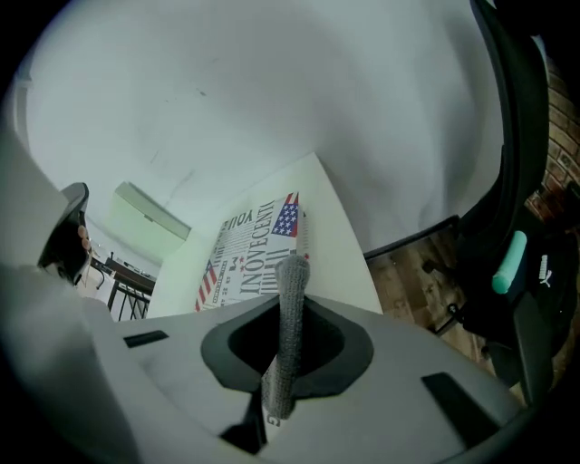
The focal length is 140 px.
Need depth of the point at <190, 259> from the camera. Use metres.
0.355
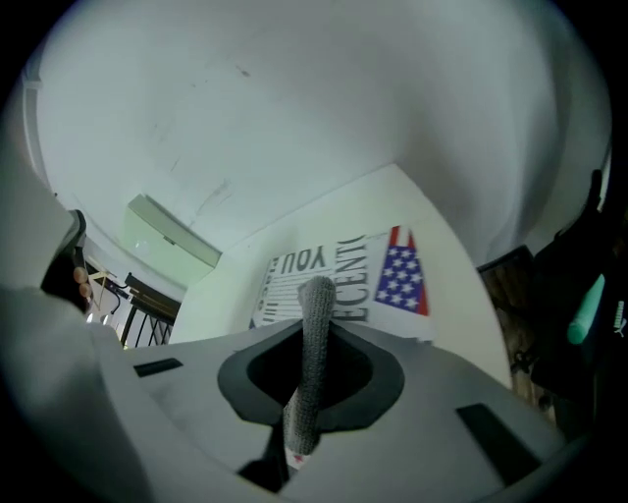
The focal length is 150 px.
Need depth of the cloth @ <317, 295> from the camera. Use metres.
0.096
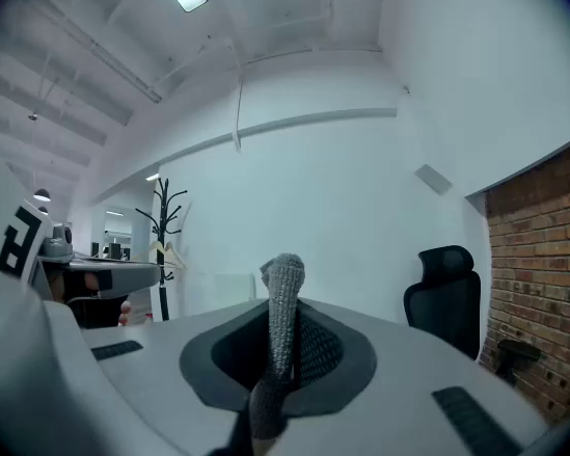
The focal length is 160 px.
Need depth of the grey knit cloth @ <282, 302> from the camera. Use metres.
0.090
